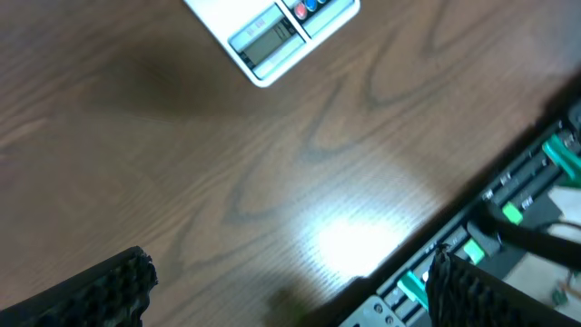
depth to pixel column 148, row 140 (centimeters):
32.7
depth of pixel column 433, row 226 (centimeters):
35.4
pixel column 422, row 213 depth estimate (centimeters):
35.3
